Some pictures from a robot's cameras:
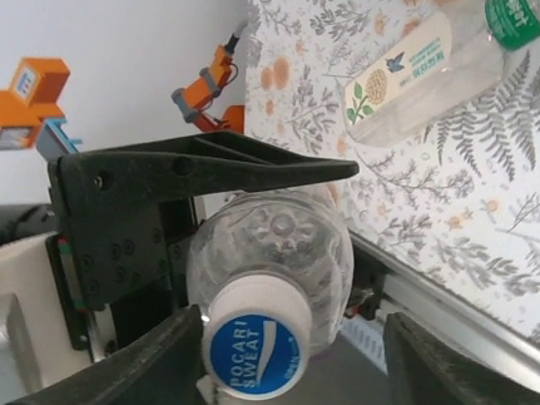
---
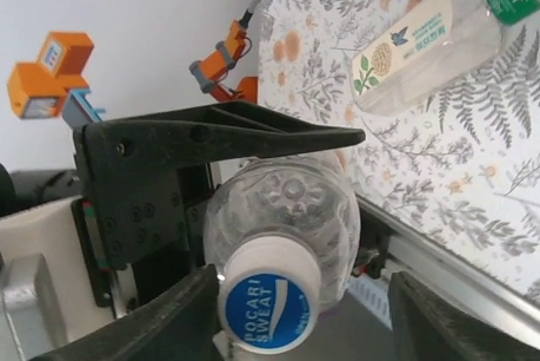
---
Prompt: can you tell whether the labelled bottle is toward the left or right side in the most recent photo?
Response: Right.

